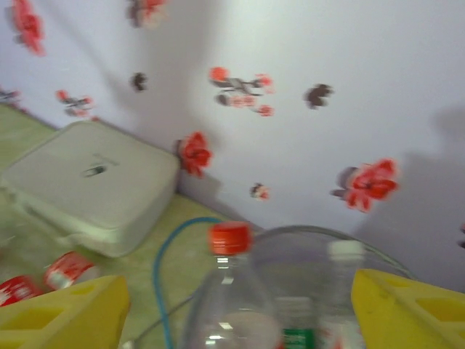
Query: Does reaching the white-capped bottle at column 346, row 254 mean moving the hand left or right?
Result: Relative to the gripper, the white-capped bottle at column 346, row 254 is on the right.
Query: In the direction the gripper is pointing, how far off is the white-capped bottle at column 346, row 254? Report lengths in inches. Round it.
Result: The forward offset of the white-capped bottle at column 346, row 254 from the gripper's fingertips along the gripper's axis is 6 inches.
